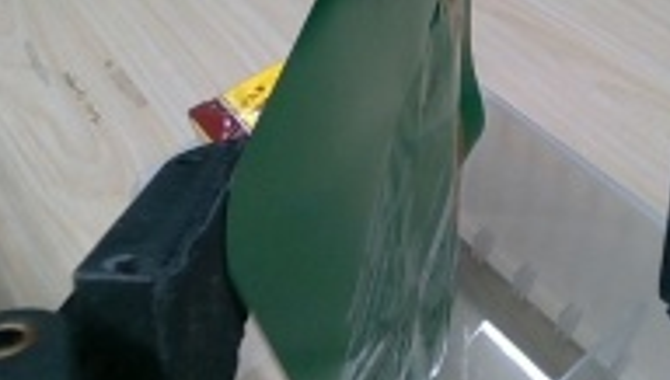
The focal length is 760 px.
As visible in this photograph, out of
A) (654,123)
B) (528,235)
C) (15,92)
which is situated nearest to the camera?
(528,235)

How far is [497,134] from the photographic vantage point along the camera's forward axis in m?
0.291

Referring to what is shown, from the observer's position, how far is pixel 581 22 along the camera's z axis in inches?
16.86

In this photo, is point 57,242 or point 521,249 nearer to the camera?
point 521,249

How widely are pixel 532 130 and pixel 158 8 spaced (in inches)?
11.81

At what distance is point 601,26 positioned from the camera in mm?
425

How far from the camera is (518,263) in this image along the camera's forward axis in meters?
0.323

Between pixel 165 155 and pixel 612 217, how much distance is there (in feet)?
0.795

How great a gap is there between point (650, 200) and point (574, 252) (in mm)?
90

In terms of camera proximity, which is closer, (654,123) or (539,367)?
(539,367)

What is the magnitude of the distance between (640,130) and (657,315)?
0.141m

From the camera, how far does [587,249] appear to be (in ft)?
0.904

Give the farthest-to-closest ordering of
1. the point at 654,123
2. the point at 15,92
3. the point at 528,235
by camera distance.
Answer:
the point at 15,92 > the point at 654,123 > the point at 528,235

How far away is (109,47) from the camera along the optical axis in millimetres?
470

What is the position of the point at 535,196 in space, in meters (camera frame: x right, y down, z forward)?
(0.077, 0.003, 0.287)

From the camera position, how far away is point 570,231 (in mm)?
279

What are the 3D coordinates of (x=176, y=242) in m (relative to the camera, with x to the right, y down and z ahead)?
(-0.015, 0.005, 0.074)

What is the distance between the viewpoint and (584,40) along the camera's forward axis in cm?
42.0

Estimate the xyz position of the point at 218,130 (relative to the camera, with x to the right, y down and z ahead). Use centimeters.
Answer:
(-3.7, -1.9, 24.4)

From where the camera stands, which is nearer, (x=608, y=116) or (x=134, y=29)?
(x=608, y=116)

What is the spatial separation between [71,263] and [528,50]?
26.6cm

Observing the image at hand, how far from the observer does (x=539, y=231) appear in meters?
0.298

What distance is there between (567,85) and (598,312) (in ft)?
0.504
